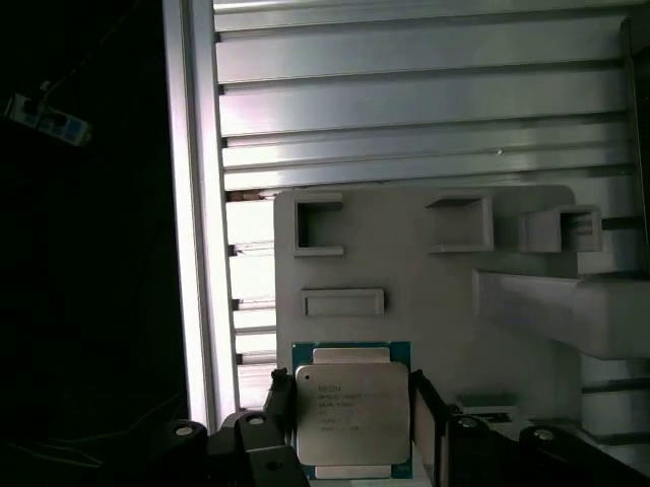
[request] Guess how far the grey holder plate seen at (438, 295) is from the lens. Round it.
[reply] ~11 inches
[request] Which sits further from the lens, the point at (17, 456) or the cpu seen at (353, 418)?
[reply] The point at (17, 456)
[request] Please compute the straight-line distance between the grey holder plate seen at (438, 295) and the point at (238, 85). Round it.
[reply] ~8 inches
